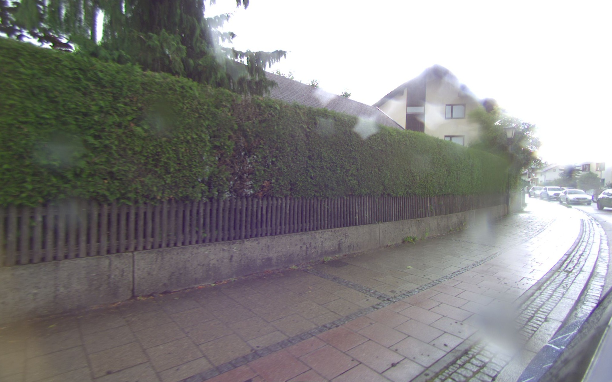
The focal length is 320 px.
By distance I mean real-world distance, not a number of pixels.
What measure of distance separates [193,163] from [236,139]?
760 millimetres

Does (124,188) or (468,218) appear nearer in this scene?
(124,188)

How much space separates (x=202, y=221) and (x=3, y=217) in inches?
74.1

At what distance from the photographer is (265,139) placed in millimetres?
4655

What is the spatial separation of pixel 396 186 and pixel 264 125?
3660mm

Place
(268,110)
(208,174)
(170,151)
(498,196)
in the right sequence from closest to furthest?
(170,151) → (208,174) → (268,110) → (498,196)

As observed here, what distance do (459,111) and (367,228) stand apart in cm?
3258

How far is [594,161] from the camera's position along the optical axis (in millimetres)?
56029

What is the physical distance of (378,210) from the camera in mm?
6760

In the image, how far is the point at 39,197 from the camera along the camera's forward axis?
9.93 ft

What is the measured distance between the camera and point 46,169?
3.05 meters

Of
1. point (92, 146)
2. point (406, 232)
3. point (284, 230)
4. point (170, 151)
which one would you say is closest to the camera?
point (92, 146)

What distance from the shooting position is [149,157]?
3594 millimetres

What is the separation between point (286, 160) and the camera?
4.92 meters

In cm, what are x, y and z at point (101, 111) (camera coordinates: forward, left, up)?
(328, 208, 76)

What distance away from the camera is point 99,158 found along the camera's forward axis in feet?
10.7

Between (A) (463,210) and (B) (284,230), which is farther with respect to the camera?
(A) (463,210)

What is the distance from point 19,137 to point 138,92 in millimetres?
1140

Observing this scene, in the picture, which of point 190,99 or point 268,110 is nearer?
point 190,99

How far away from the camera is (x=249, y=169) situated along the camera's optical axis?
4510 mm

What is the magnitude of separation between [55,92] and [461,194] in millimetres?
10277

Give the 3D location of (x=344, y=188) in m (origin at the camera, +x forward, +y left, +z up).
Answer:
(5.87, -0.79, -0.02)

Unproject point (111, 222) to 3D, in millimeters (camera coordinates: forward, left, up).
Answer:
(3457, 2079, -371)
